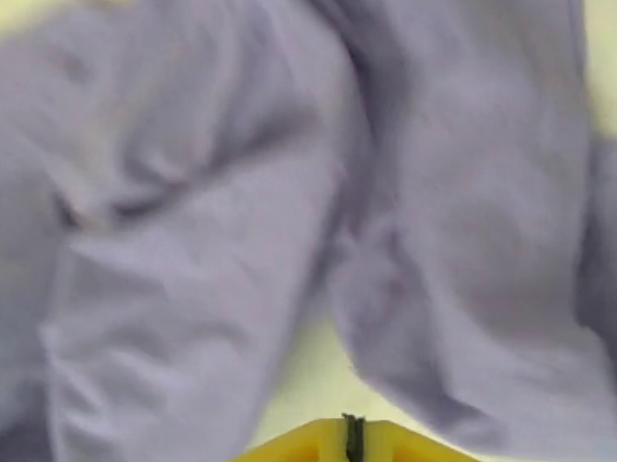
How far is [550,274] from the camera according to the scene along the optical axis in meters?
0.232

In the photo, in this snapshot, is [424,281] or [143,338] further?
[143,338]

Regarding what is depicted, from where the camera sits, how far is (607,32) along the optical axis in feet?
0.857

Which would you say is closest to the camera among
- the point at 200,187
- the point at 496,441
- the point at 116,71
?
the point at 496,441

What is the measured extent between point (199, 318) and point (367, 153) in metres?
0.106

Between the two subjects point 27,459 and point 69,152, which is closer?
point 27,459

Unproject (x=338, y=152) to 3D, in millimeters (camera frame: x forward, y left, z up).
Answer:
(270, -13, 32)

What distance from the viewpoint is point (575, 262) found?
0.768ft

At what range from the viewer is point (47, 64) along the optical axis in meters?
0.454

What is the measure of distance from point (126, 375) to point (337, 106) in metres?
0.154

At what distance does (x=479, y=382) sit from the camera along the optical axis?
0.739ft

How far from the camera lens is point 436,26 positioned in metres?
0.263

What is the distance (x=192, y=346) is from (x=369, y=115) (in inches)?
5.12

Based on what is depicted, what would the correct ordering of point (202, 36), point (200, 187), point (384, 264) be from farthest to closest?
point (202, 36)
point (200, 187)
point (384, 264)

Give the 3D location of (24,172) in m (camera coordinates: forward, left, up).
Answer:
(0.457, 0.192, 0.040)

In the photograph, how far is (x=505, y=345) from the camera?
21.7 centimetres

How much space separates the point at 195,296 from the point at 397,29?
148mm

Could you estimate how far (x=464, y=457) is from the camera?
3.06 inches

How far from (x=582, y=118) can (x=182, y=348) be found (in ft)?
0.645

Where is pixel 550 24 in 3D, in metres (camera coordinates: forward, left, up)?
(0.274, -0.103, 0.088)

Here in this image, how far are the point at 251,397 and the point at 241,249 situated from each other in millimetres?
64

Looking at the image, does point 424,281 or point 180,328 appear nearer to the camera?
point 424,281

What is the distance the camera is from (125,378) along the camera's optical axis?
30.8 cm
